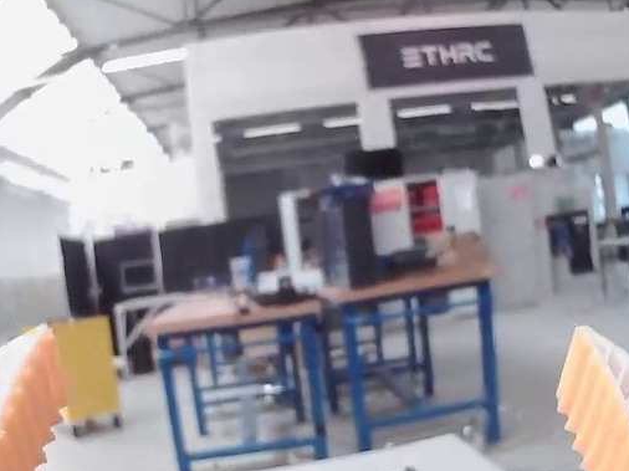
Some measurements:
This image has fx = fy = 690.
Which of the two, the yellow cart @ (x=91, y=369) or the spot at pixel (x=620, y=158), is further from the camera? the spot at pixel (x=620, y=158)
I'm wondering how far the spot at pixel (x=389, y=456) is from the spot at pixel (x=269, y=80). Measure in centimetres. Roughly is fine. 558 centimetres
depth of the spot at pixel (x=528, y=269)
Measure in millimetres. 7986 millimetres
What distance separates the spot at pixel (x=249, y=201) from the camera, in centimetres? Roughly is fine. 713 centimetres
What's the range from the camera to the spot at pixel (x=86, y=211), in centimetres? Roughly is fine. 857 centimetres
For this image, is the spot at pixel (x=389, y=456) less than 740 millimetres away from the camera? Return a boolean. false
